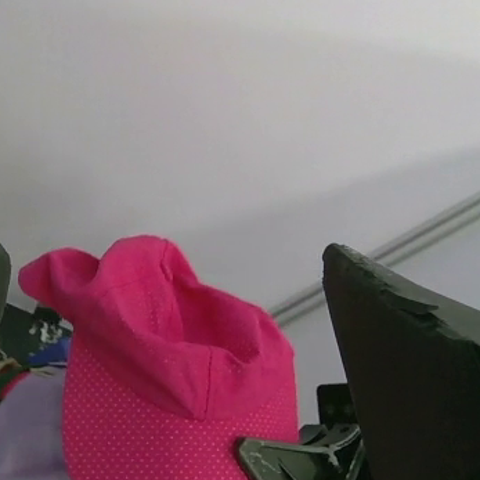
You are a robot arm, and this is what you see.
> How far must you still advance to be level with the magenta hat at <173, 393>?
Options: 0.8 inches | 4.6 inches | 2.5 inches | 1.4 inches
1.4 inches
